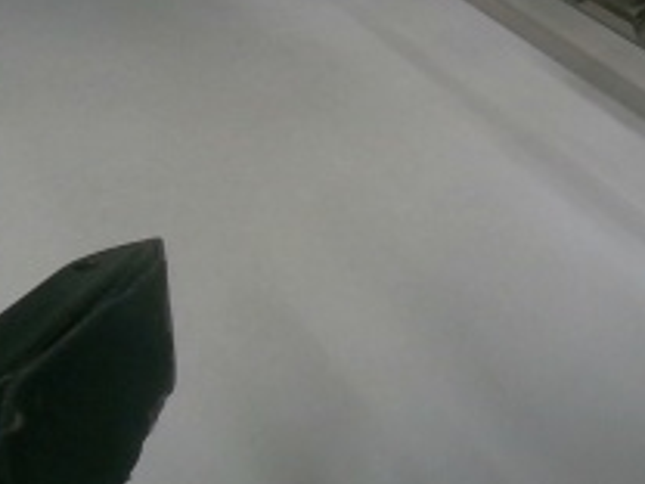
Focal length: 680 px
Q: is pixel (271, 448) more distant from the lens than pixel (469, 122)
(Y/N)
A: N
Q: is pixel (522, 221) more distant from the lens than pixel (317, 445)
(Y/N)
A: Y
Q: is the table located at (376, 172) more distant from the lens than pixel (596, 311)
(Y/N)
A: Y
